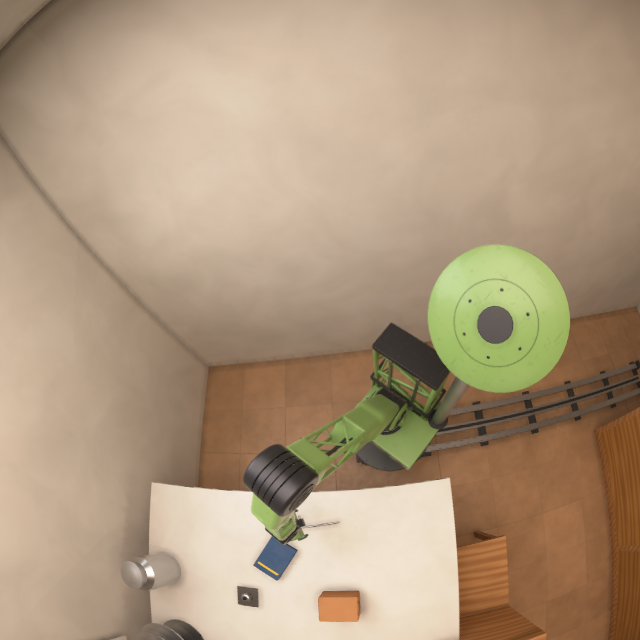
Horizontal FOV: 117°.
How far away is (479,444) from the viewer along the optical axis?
6.002 feet

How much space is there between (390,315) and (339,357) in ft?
1.961

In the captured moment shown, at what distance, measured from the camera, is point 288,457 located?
592 mm

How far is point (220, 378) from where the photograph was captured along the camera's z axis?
2483mm

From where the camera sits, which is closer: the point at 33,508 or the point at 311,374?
the point at 33,508

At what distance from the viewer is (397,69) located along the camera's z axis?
0.761 m

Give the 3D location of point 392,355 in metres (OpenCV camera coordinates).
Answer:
(0.248, 0.121, 1.046)

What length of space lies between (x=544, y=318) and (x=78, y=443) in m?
1.779

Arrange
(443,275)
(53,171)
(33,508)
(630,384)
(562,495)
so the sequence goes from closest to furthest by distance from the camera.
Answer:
(443,275) → (33,508) → (53,171) → (562,495) → (630,384)

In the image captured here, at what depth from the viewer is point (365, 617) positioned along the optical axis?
88.4 centimetres

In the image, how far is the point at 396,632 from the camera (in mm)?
816

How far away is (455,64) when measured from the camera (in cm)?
71.9

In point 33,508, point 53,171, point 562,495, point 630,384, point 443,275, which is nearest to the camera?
point 443,275

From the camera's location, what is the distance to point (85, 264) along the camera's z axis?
1.298 metres

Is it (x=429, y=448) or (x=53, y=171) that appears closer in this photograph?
(x=53, y=171)

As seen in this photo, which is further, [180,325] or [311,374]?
[311,374]

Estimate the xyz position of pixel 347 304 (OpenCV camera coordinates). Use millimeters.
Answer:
(165, -93, 1869)

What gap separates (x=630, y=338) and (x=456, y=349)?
112.09 inches

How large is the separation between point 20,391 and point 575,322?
3.680 meters

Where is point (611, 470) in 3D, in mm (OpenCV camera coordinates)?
(2063, 1065, 1339)

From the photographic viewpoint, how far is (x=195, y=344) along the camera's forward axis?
7.322ft

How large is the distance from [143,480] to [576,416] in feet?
9.680

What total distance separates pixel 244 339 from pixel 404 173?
155.6 cm
